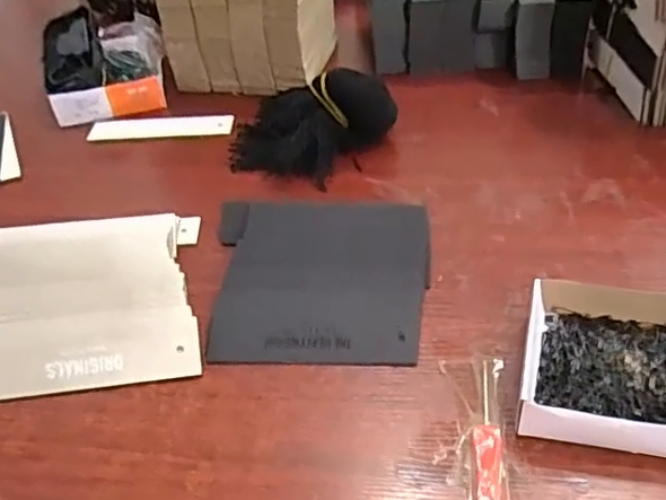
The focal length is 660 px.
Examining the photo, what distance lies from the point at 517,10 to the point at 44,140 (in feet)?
1.462

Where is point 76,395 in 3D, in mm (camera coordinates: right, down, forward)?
(-147, 85, 387)

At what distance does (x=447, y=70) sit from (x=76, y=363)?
0.465m

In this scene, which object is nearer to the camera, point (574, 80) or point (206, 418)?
point (206, 418)

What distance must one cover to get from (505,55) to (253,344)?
1.437ft

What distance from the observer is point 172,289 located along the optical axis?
418 millimetres

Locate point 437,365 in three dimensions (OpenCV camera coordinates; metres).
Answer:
(0.061, 0.068, 0.378)

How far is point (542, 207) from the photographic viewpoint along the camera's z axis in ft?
1.592

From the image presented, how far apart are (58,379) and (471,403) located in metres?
0.238

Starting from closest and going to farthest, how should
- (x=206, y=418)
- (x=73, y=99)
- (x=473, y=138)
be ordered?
(x=206, y=418) → (x=473, y=138) → (x=73, y=99)

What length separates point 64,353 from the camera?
39.5cm

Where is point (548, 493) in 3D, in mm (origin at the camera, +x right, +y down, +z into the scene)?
(105, 119, 301)

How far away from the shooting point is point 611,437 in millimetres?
313

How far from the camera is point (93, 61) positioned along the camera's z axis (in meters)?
0.667

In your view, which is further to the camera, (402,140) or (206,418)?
(402,140)

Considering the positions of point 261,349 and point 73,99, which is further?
point 73,99

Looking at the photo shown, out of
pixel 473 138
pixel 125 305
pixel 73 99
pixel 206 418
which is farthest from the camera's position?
pixel 73 99

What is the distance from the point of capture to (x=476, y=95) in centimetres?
65.6

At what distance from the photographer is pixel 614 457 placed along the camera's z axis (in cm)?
31.3

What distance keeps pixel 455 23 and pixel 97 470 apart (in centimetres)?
51.4

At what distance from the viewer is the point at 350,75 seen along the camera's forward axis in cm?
55.8

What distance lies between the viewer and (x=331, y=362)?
38.5 cm

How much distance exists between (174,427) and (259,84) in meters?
0.410
